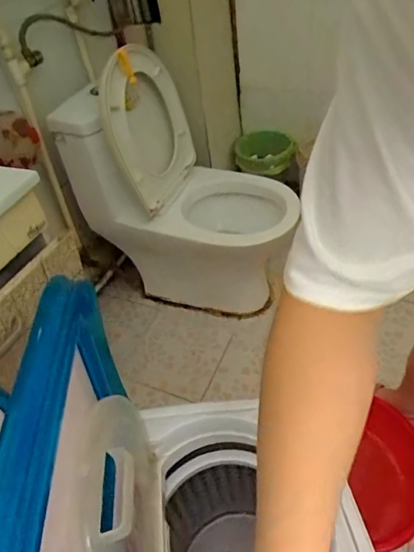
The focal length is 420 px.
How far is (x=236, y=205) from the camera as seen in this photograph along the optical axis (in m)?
1.362

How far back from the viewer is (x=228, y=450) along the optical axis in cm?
55.0

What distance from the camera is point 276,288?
57.62 inches

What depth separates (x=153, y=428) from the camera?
0.510m

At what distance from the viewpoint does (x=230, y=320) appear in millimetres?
1446

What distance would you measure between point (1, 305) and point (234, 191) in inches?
36.03

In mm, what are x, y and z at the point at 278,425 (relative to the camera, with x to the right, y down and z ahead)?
(49, 103, 290)

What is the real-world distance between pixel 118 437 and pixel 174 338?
0.893 metres

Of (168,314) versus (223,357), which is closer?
(223,357)

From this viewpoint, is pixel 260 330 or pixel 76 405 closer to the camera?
pixel 76 405

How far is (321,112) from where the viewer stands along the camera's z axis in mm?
1925

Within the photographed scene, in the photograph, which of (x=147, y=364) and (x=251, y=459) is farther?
(x=147, y=364)

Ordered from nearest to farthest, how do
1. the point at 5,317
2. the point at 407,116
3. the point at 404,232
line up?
the point at 407,116 → the point at 404,232 → the point at 5,317

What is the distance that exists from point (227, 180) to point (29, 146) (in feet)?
2.029

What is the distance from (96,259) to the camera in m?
1.464

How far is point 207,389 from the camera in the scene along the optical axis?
1213mm

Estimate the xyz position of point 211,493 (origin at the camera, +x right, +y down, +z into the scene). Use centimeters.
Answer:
(0.8, 36.9, 71.2)

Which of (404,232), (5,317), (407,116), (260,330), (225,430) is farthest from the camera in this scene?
(260,330)

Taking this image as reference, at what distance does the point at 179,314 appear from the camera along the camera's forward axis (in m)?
1.467

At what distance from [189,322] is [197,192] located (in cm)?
43.0

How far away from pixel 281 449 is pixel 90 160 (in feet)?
3.379

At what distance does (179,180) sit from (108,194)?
0.270 metres

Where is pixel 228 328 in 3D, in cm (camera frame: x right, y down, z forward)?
(7.2, 17.6, 141.1)
